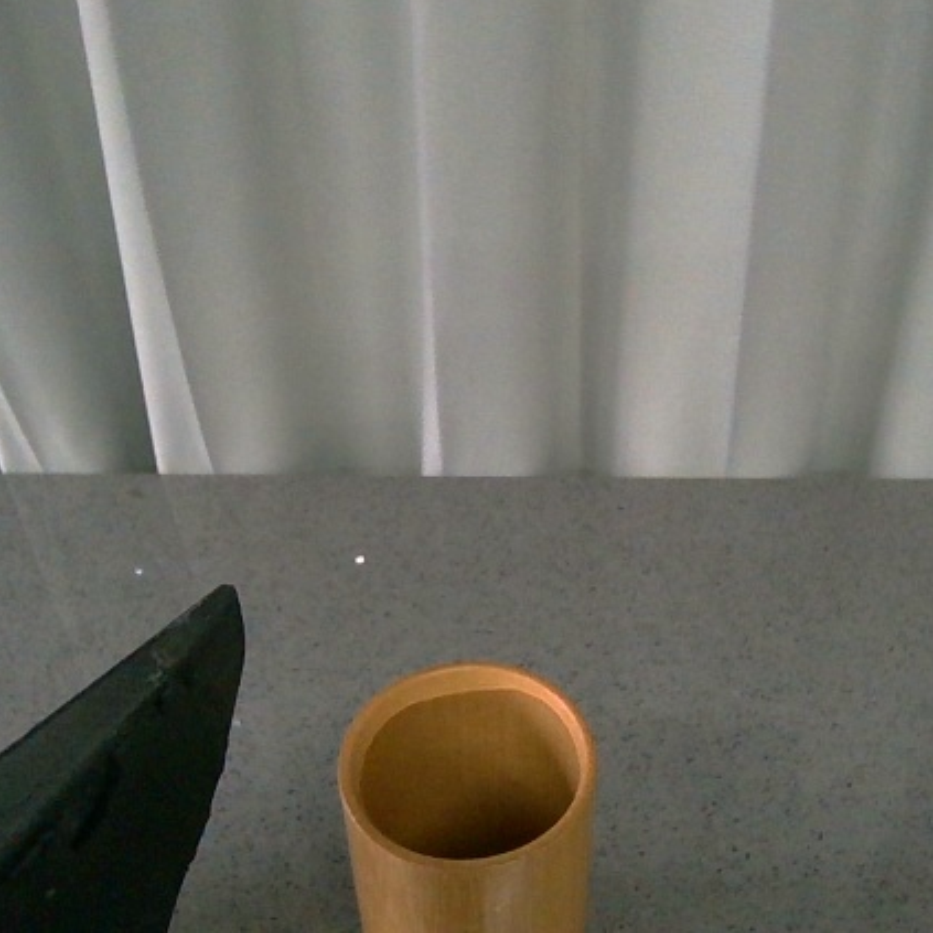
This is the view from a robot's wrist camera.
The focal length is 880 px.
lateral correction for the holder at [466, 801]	left
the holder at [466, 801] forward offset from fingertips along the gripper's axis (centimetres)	13.6
